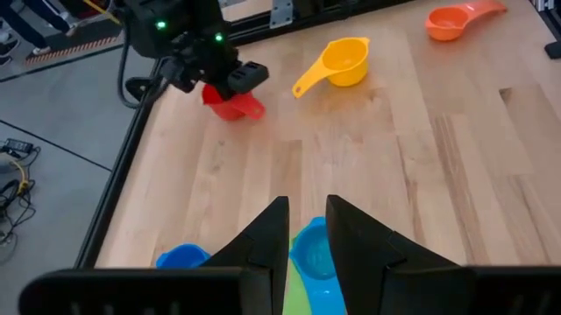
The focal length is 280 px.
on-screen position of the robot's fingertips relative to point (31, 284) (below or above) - Above.
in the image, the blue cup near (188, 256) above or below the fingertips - Below.
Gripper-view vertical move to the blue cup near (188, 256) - Down.
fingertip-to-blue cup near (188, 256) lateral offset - Left by 5 inches.
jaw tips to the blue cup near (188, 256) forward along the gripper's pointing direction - 8 inches.
